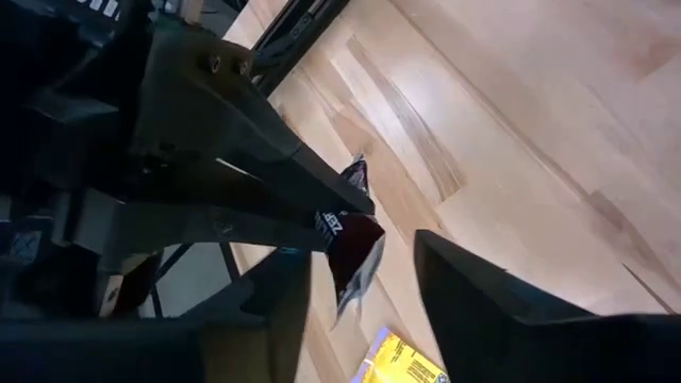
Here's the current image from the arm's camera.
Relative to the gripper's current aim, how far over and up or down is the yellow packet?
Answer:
right 4.0 cm, down 20.8 cm
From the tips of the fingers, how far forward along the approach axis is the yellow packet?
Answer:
approximately 14.6 cm
